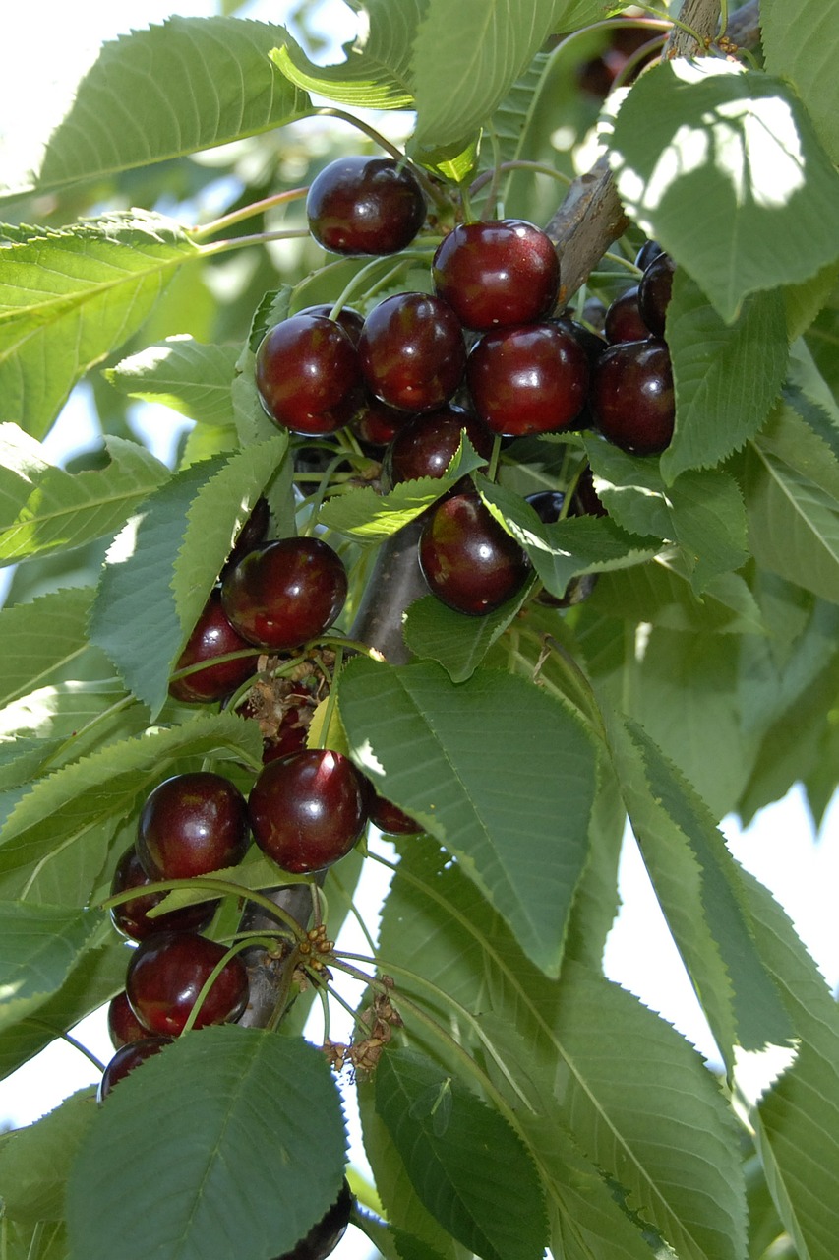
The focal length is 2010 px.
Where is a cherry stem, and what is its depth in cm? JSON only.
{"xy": [246, 213], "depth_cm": 49.1}
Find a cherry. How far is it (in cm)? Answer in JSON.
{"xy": [308, 809], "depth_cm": 37.9}
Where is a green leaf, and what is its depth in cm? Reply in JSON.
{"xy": [484, 782], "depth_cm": 34.8}
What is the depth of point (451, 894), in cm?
45.7
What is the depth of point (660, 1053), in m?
0.413
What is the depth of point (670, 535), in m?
0.381
